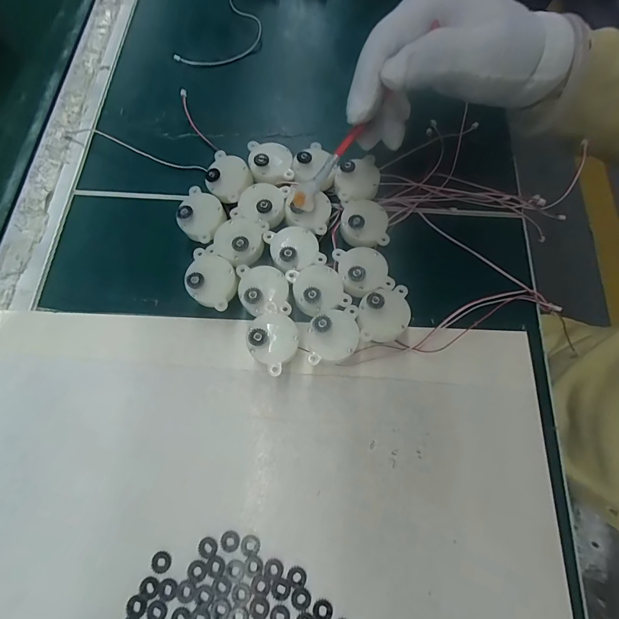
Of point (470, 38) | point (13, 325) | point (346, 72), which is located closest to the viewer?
point (470, 38)

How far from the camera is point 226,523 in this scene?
0.217 metres

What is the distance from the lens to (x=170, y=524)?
0.707 ft

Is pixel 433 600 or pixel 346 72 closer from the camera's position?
pixel 433 600

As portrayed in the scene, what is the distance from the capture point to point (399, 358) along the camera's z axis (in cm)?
24.9

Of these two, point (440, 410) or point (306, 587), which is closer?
point (306, 587)

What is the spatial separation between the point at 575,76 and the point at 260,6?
11.36 inches

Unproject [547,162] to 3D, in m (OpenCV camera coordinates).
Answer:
(0.229, -0.142, 0.363)

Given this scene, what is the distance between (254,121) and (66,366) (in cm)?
23.9

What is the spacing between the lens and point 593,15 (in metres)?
1.306

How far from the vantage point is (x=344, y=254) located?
0.252m

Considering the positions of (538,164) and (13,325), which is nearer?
(13,325)

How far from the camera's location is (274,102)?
333 mm

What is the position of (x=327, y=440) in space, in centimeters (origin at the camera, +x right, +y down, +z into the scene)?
(1.1, 8.2, 23.4)

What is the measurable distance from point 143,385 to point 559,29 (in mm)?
342

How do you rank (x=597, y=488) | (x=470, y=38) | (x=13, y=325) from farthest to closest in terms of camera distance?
(x=13, y=325) → (x=597, y=488) → (x=470, y=38)

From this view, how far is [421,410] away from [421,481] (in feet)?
0.135

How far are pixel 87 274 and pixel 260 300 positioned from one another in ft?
0.448

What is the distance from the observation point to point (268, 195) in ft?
0.870

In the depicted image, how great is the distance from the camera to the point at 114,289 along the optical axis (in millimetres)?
269

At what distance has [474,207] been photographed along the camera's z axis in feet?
0.946

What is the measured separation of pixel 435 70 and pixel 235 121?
0.181 metres

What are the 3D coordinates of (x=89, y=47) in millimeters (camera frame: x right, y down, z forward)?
(-203, -243, 348)
